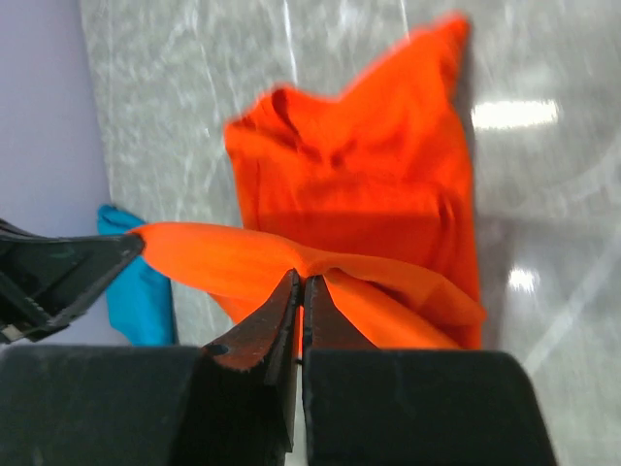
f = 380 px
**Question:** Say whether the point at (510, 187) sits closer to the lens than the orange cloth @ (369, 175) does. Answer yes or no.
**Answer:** Yes

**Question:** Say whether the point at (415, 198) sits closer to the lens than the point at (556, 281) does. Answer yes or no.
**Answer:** No

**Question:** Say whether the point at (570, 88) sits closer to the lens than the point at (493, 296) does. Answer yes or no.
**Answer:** Yes

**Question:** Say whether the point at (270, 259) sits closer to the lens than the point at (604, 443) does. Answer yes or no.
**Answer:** Yes

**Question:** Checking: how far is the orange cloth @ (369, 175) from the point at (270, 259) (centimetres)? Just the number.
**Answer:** 12.5

